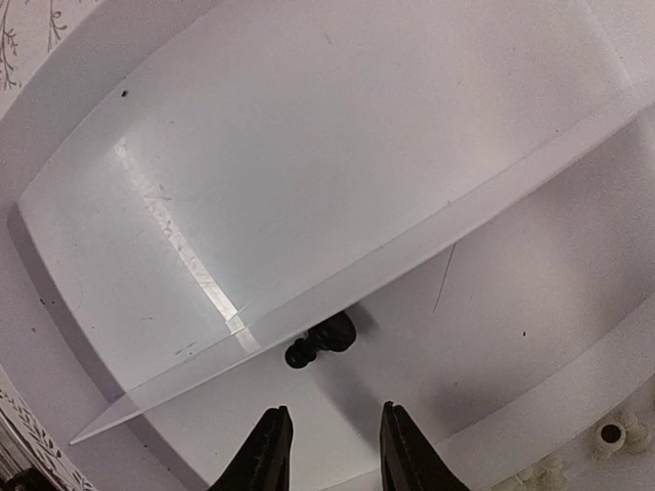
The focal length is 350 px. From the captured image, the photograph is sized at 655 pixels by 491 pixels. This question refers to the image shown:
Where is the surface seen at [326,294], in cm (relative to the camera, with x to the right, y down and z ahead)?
(-0.1, 1.5, 10.2)

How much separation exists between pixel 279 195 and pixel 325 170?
0.016 metres

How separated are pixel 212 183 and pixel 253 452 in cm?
7.9

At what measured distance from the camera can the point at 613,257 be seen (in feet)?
0.328

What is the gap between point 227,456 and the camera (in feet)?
0.405

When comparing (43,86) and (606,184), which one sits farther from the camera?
(606,184)

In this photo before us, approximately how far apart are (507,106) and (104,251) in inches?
5.85

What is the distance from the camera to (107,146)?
0.346ft

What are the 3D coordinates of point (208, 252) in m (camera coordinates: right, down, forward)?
(-0.039, 0.003, 0.109)

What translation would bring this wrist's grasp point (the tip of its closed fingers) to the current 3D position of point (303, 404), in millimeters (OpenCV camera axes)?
(-11, 6, 23)

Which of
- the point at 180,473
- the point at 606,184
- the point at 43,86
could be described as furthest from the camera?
the point at 180,473

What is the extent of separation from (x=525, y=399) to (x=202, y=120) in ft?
0.495

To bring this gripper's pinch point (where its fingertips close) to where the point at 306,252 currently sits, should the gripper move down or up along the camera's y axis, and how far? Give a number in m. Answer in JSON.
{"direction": "up", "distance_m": 0.049}

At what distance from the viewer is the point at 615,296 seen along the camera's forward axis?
0.335 ft

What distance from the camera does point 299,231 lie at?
0.106 metres

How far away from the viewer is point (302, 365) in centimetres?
10.8

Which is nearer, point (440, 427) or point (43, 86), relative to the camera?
point (43, 86)

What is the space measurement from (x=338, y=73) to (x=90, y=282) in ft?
0.390

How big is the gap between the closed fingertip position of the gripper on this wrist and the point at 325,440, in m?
0.034

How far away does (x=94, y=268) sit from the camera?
11.3 centimetres

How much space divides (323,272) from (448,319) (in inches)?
1.72

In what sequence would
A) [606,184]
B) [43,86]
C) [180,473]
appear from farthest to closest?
[180,473], [606,184], [43,86]

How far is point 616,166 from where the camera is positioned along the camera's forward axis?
95 millimetres

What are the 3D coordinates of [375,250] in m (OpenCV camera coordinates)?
(0.014, 0.002, 0.106)

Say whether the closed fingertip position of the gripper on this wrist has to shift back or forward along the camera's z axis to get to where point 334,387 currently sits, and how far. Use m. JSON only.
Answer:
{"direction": "forward", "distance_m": 0.021}

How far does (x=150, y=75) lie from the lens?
0.101 metres

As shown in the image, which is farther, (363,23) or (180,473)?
(180,473)
